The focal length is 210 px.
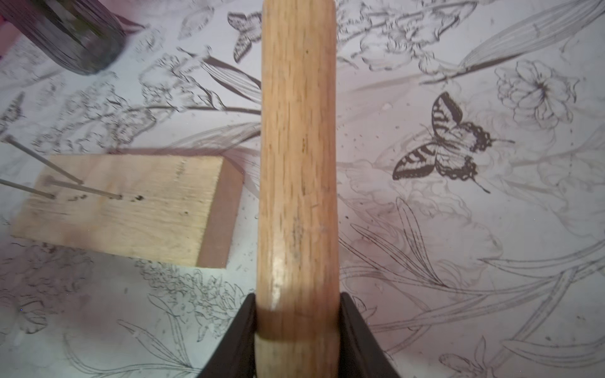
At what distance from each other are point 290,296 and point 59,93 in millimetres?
474

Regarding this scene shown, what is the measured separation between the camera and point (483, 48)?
0.198 metres

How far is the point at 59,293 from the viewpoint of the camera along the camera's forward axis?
0.207 metres

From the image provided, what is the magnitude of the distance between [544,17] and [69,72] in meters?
0.611

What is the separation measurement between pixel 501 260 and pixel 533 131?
0.100m

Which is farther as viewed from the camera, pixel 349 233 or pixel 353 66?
pixel 353 66

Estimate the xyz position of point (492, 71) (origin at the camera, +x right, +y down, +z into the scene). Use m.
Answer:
(0.174, -0.094, 0.188)

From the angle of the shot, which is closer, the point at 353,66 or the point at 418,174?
the point at 418,174

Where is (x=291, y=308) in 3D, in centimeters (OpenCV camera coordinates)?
(-0.2, 4.0, 7.5)

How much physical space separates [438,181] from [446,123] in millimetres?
52

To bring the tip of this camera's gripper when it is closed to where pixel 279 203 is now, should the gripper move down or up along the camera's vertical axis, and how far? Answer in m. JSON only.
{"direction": "up", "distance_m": 0.044}

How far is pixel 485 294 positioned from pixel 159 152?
12.33 inches

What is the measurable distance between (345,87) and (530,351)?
224 mm

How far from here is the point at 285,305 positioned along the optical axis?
75 mm

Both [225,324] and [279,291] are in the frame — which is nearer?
[279,291]

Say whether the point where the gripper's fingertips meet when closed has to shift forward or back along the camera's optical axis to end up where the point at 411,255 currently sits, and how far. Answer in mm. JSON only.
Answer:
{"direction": "forward", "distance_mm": 59}

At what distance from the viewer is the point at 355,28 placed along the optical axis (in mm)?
241

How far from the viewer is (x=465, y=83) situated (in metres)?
0.190

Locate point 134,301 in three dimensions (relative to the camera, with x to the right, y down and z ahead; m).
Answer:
(-0.144, 0.096, 0.187)

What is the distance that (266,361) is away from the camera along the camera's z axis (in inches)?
3.00

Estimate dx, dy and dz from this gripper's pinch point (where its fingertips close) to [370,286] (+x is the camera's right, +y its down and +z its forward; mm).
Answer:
(52, 17, 58)

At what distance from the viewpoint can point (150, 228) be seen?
16.2 cm

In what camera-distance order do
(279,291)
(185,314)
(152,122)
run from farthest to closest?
(152,122) > (185,314) > (279,291)

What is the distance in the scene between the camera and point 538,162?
0.157m

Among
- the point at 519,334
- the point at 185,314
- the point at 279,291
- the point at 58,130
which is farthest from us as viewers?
the point at 58,130

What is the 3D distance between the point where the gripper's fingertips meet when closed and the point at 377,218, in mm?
100

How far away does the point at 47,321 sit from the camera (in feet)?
0.653
